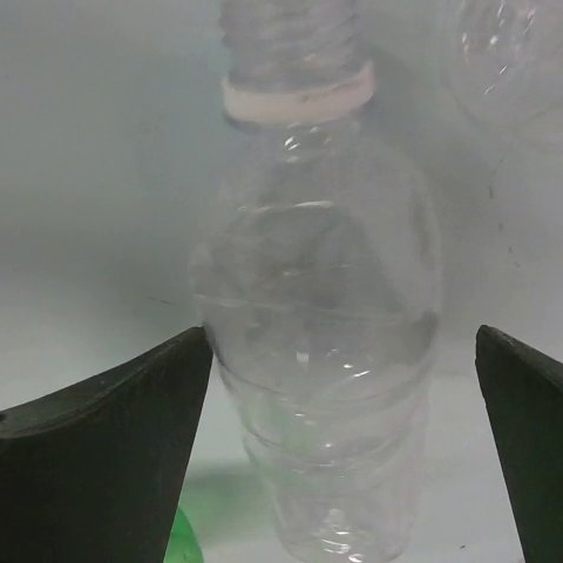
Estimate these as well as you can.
With the gripper as reference, the green bottle sits to the left.
